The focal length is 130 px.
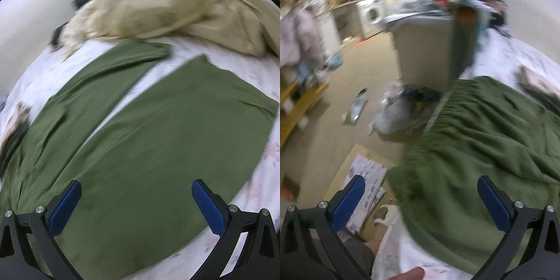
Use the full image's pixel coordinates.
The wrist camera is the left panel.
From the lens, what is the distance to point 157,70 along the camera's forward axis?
271 mm

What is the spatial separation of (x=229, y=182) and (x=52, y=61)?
0.934 metres

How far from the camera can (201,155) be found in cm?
16.9

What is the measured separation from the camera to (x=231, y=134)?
16.2 cm

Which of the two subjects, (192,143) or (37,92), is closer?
(192,143)

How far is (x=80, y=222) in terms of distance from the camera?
0.176 meters

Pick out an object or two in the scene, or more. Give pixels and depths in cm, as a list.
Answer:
- bed (187,49): 27.7 cm

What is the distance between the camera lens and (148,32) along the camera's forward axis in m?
0.315

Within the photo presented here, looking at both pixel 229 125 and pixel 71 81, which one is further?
pixel 71 81

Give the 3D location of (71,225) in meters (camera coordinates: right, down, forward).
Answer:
(-0.125, 0.155, 0.180)

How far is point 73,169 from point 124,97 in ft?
0.581

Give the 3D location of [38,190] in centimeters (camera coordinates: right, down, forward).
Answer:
(-25.5, 12.5, 24.2)

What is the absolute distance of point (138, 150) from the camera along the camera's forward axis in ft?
0.646

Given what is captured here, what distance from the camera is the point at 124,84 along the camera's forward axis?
0.908 ft

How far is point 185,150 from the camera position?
18.0cm

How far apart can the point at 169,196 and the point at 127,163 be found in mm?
76

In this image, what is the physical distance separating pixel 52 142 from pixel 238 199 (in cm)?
38.9

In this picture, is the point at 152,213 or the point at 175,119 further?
the point at 175,119
